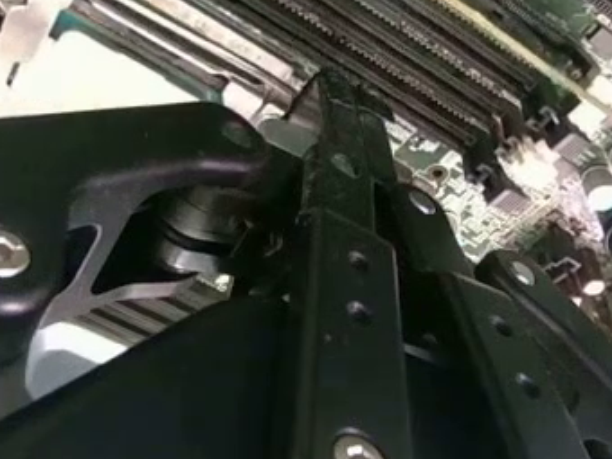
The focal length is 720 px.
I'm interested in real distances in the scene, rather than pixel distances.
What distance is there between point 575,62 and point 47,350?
0.601 ft

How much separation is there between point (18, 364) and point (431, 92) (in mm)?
122

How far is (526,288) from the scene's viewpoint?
116 mm

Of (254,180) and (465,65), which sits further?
(465,65)

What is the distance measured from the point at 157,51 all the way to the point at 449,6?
0.220 ft

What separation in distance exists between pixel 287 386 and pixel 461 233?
136mm

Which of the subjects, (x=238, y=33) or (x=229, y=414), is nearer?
(x=229, y=414)

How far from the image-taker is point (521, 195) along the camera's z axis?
6.53 inches

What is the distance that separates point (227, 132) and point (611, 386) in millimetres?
65

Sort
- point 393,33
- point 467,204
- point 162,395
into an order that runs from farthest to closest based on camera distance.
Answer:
point 467,204
point 393,33
point 162,395

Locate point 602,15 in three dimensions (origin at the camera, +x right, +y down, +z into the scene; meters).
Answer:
(0.064, -0.047, 0.152)

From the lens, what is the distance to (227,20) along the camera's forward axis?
161 millimetres

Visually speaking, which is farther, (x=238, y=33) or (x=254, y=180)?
(x=238, y=33)

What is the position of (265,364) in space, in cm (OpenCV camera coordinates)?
(-0.4, 1.4, 7.9)

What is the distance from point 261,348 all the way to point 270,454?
0.015m

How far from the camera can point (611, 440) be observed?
9.8 centimetres

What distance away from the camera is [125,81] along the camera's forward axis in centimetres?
16.5

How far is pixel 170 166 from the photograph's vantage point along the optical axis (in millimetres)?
96

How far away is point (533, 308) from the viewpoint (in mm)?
112

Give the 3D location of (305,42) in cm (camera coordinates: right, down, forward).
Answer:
(0.0, -4.3, 16.1)

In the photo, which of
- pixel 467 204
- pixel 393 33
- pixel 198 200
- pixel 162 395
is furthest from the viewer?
pixel 467 204

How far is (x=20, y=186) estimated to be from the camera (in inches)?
3.07

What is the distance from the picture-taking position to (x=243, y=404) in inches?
2.89
